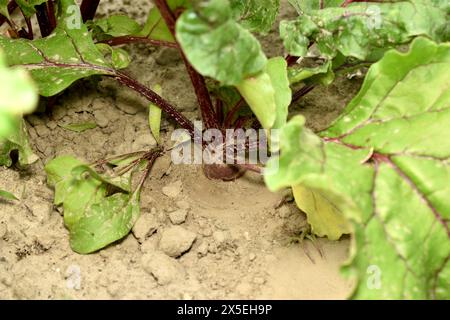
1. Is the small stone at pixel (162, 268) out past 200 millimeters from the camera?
Yes
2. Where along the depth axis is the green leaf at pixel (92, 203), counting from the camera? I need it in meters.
0.542 meters
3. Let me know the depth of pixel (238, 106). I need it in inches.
22.4 inches
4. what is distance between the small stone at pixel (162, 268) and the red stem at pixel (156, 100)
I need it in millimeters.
117 millimeters
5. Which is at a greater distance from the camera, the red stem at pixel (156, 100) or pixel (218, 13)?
The red stem at pixel (156, 100)
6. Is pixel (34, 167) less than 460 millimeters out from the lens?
No
